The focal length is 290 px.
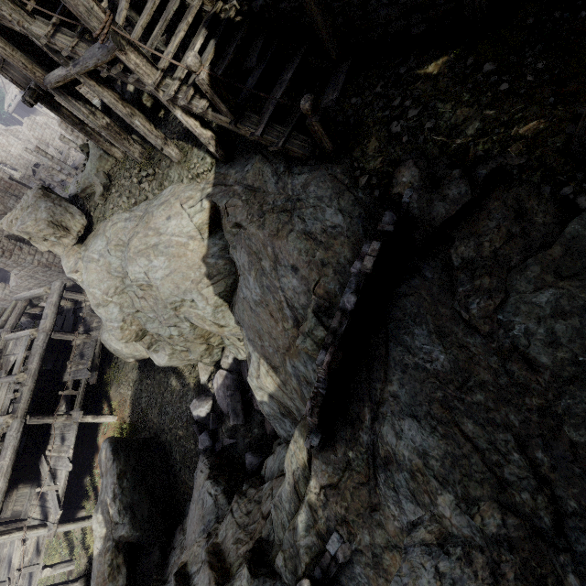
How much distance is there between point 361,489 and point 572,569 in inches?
77.3

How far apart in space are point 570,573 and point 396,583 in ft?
5.32

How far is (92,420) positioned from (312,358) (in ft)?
52.8

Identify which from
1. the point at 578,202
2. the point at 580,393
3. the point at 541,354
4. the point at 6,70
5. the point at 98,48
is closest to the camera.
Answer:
the point at 580,393

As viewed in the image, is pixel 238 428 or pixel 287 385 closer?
pixel 287 385

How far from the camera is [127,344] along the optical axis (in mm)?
15227

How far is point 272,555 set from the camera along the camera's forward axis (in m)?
4.70

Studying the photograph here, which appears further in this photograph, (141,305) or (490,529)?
(141,305)

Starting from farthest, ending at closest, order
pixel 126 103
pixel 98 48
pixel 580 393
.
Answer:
pixel 126 103
pixel 98 48
pixel 580 393

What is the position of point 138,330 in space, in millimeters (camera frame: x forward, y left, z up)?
(11500, 6055, -1491)

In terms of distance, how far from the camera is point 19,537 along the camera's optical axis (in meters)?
12.5

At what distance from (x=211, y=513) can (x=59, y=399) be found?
43.8 ft

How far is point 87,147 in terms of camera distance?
14.4 meters

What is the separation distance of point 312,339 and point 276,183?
11.9 ft

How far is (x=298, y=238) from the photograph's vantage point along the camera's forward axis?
5488 millimetres

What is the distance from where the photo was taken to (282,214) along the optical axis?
19.6 ft

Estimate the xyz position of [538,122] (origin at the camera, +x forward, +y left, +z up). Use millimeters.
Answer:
(3893, -3266, 2269)

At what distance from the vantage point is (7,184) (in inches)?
1069

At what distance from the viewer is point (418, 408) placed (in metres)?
3.62

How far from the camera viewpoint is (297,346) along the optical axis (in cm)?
491

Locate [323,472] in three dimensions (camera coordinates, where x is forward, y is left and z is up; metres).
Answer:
(4.00, -0.42, -2.44)

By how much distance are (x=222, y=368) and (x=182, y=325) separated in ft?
10.4

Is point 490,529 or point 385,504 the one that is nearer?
point 490,529
